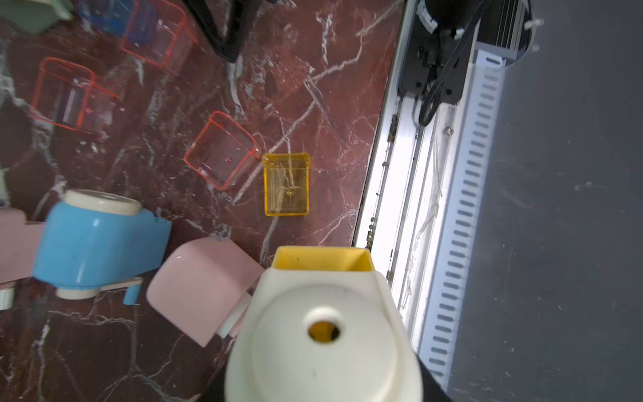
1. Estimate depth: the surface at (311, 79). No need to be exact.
0.27 m
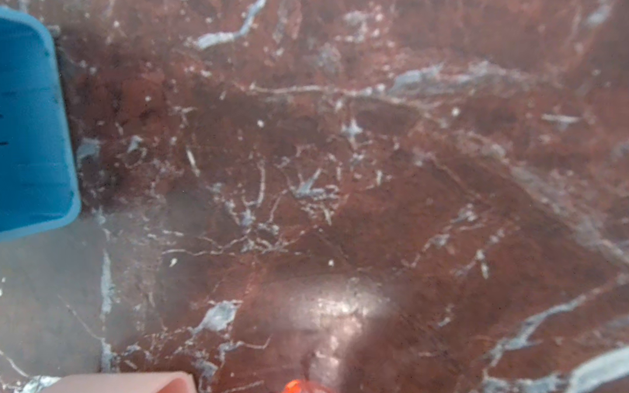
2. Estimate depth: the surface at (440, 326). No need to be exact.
0.09 m
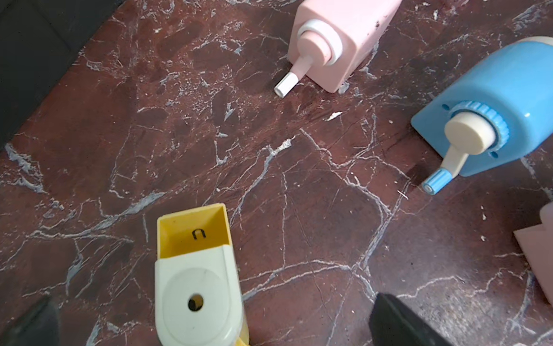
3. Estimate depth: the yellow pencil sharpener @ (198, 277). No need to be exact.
0.18 m
